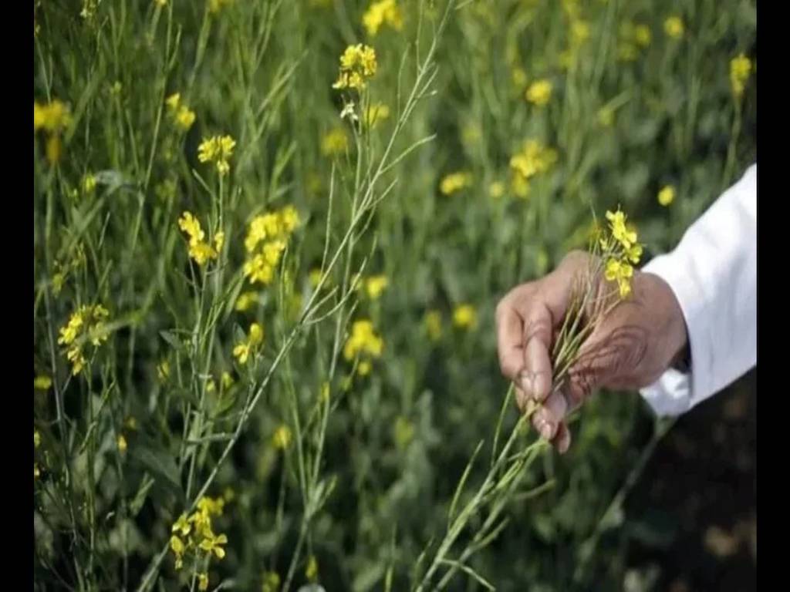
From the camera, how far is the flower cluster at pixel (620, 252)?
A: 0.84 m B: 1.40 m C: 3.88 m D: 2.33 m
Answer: B
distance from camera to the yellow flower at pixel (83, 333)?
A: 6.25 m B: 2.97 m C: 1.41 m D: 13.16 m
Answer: C
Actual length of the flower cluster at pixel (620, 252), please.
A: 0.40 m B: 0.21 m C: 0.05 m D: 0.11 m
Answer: C
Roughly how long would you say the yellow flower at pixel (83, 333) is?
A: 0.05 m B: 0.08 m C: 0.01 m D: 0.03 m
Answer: A
